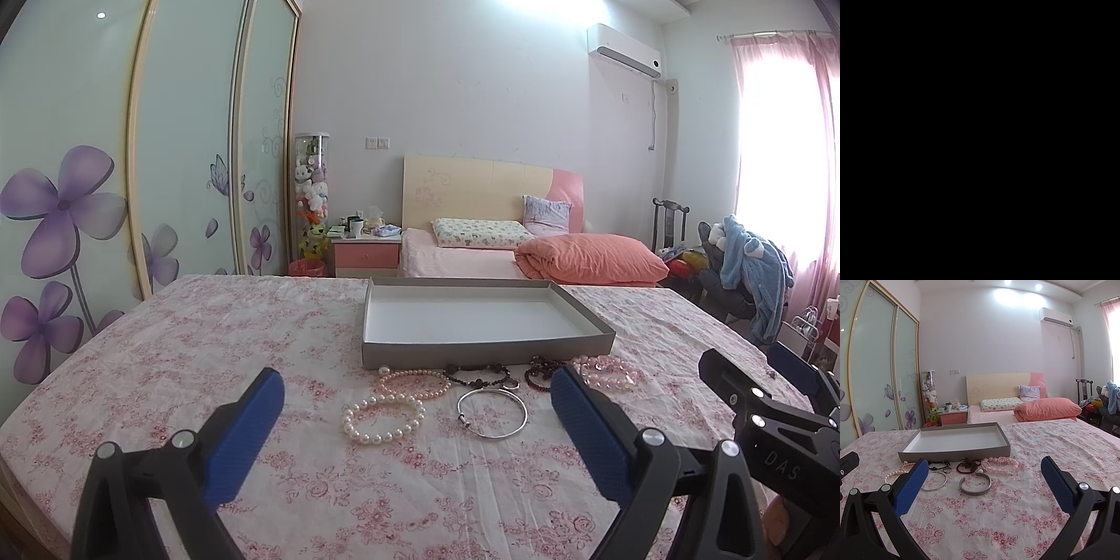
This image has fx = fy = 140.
the silver cuff at (975, 485) range from camera: 0.26 meters
lens-to-shallow grey tray at (954, 453) distance: 0.35 meters
the spot at pixel (960, 392) z-depth: 2.44 meters
camera depth of the spot at pixel (1027, 322): 2.09 meters
3D dist the shallow grey tray at (954, 453) to the silver cuff at (975, 485): 0.11 meters
the spot at pixel (1092, 406) depth estimate: 1.68 meters
